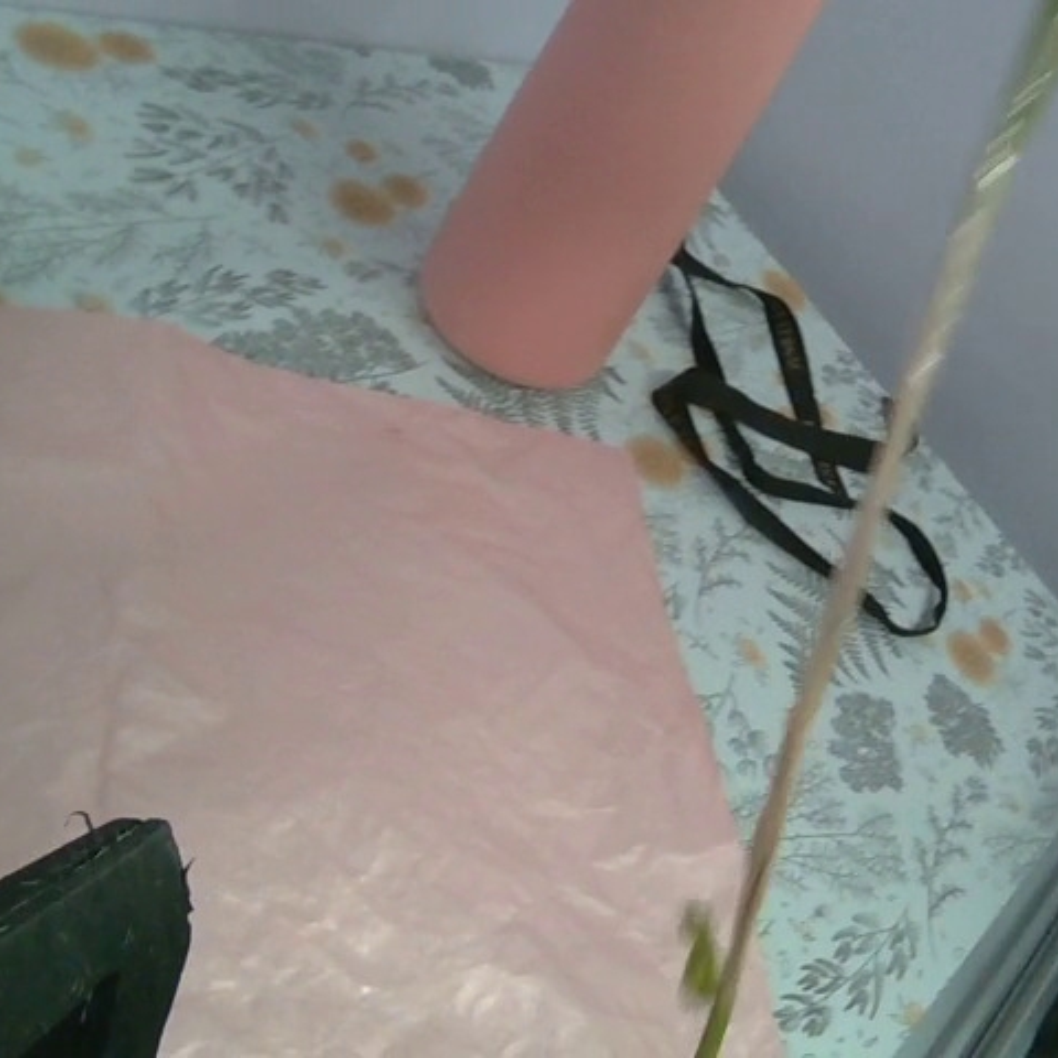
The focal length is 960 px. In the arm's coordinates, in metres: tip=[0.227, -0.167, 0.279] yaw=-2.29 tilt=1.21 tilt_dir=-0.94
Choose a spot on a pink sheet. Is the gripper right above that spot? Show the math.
Pink sheet: at (283, 607)
Where the gripper would land: below the picture
Offset right in the picture ≈ -0.016 m
Offset up in the picture ≈ 0.202 m
Picture right, in the arm's axes = (cos(yaw), sin(yaw)) = (cos(-2.29), sin(-2.29)) = (-0.659, -0.752)
Picture up, in the arm's axes = (-sin(yaw), cos(yaw)) = (0.752, -0.659)
Move = offset right * picture right + offset up * picture up = -0.016 * (-0.659, -0.752) + 0.202 * (0.752, -0.659) = (0.162, -0.121) m
Target = tip + move = (0.227, -0.167) + (0.162, -0.121) = (0.389, -0.288) m
Distance to move = sqrt(0.162^2 + (-0.121)^2) = 0.202 m
Lined up (within 0.02 m)? 0.202 >= 0.02, so no
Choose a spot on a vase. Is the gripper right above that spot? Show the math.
Vase: at (646, 89)
Where the gripper would land: below the picture
Offset right in the picture ≈ 0.056 m
Offset up in the picture ≈ 0.389 m
Picture right, in the arm's axes = (cos(yaw), sin(yaw)) = (cos(-2.29), sin(-2.29)) = (-0.659, -0.752)
Picture up, in the arm's axes = (-sin(yaw), cos(yaw)) = (0.752, -0.659)
Move = offset right * picture right + offset up * picture up = 0.056 * (-0.659, -0.752) + 0.389 * (0.752, -0.659) = (0.256, -0.298) m
Target = tip + move = (0.227, -0.167) + (0.256, -0.298) = (0.483, -0.465) m
Distance to move = sqrt(0.256^2 + (-0.298)^2) = 0.393 m
Lined up (within 0.02 m)? 0.393 >= 0.02, so no
